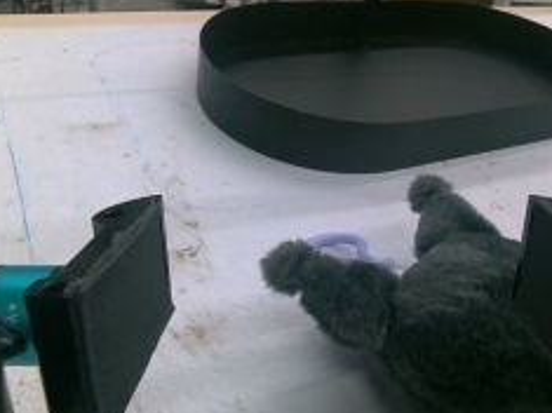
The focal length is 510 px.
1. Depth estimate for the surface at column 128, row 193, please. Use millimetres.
227 mm
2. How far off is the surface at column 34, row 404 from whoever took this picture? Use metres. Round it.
0.14 m
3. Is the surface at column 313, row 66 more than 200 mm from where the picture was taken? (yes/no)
Yes
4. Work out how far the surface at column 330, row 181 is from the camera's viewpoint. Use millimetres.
253 mm
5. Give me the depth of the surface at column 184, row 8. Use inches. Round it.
80 in
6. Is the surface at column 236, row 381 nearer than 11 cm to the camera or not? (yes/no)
No
